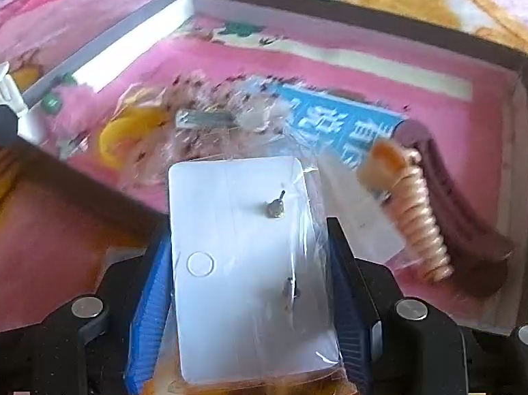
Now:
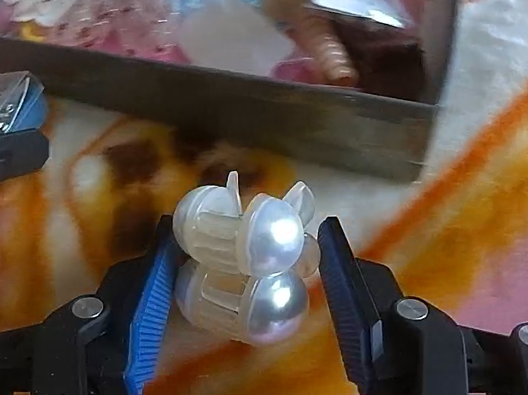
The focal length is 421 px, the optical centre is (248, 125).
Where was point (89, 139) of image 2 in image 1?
hidden
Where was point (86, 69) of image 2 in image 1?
hidden
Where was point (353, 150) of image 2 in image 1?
hidden
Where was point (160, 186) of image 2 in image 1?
hidden
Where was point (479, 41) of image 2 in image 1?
out of view
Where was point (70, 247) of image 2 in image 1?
out of view
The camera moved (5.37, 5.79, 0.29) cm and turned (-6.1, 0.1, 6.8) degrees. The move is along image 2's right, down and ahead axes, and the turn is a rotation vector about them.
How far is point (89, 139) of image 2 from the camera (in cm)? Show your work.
Same point in image 1: hidden, so can't triangulate
Estimated depth ≈ 17.9 cm
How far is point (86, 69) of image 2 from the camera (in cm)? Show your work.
Same point in image 1: hidden, so can't triangulate
Estimated depth ≈ 17.1 cm
